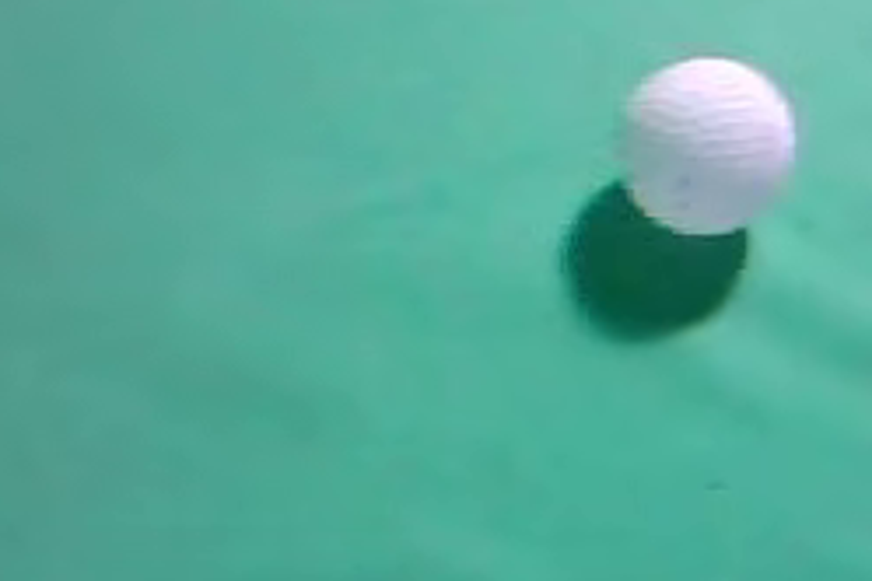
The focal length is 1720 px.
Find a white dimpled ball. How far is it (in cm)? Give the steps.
Position in the image: (705, 124)
Edge pixels: (709, 61), (709, 232)
Size in the image = 232 - 61 = 171 px
Real size ~ 3.7 cm
Distance = focal length * real size / size in the image = 1720 * 3.7 / 171 = 37.2 cm
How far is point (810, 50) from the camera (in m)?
0.438
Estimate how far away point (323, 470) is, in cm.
36.0
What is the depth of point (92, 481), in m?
0.353
